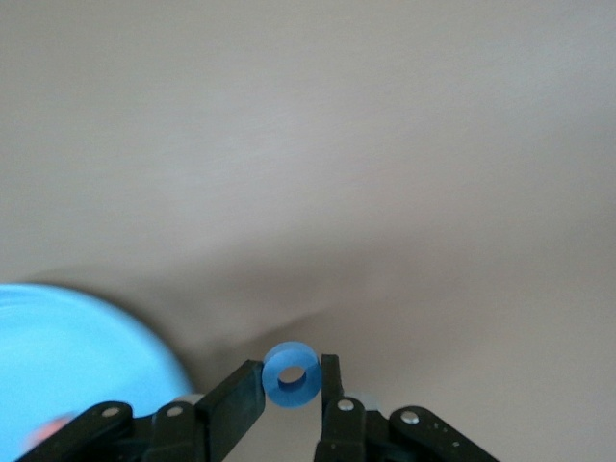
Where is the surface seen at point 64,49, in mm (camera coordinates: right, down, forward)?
(-145, -109, 218)

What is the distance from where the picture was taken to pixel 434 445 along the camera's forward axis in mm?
96

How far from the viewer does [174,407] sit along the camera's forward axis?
0.368 feet

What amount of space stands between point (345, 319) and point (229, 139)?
139 mm

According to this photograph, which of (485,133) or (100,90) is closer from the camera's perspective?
(100,90)

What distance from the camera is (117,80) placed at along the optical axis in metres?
0.223

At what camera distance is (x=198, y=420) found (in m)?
0.111

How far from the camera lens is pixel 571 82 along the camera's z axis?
0.260 metres

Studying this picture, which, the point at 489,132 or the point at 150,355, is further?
the point at 489,132

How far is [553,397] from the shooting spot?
0.898 ft

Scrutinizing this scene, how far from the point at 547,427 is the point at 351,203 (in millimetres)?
223

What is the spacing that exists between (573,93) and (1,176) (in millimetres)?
376

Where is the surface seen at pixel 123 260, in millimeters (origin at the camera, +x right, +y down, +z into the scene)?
(-116, 15, 229)

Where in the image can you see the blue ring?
[291,374]

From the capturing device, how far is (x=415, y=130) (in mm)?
248

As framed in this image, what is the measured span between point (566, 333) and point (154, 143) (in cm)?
31.5

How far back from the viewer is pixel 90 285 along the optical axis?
228 millimetres

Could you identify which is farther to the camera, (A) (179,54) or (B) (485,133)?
(B) (485,133)
